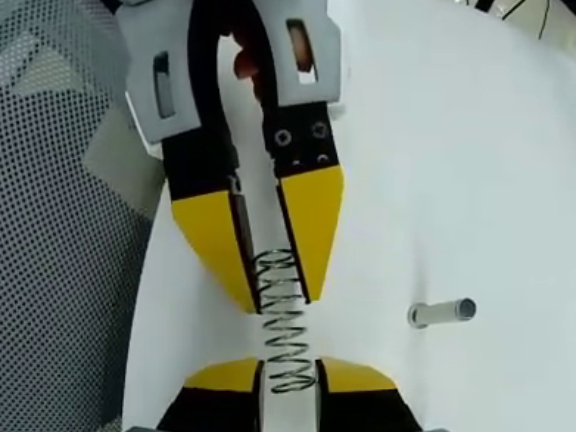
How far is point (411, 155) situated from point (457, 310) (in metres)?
0.134

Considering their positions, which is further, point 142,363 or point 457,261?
point 457,261

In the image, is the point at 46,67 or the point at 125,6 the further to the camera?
the point at 46,67

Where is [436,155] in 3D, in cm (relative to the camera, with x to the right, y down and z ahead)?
(11.9, -4.9, 22.8)

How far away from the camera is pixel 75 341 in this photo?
0.164 meters

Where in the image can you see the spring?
(282,320)

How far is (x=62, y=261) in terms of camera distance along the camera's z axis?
0.160m

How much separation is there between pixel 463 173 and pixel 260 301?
7.83 inches

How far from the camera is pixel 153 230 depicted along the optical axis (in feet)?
0.660

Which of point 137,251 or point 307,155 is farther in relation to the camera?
point 137,251

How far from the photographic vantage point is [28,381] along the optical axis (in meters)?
0.126

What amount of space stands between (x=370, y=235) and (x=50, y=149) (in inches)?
8.40

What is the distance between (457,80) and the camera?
26.3 cm

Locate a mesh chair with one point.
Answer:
(2,304)

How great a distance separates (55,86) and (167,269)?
14.3 cm

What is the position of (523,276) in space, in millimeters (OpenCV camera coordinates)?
(187, 45, 192)

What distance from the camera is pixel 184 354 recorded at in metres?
0.172

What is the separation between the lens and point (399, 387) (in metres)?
0.166

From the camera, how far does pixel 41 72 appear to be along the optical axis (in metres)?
0.131
